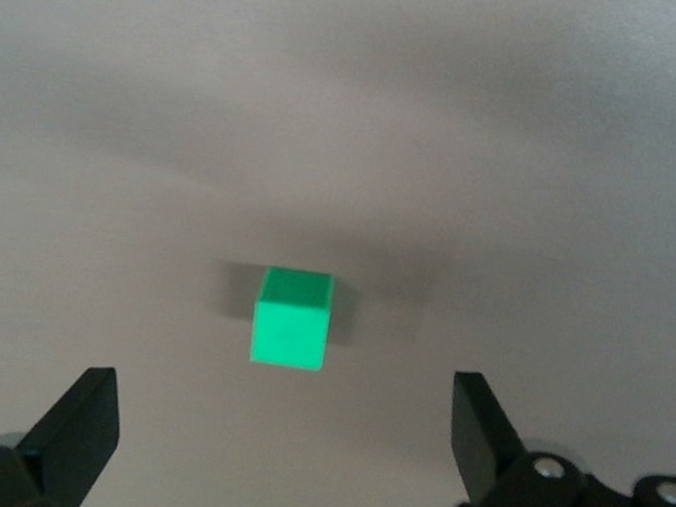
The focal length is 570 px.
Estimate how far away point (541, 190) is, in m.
0.264
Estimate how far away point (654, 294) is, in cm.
27.9
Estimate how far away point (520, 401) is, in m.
0.311
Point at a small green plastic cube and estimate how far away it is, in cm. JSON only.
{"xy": [293, 315], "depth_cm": 26.6}
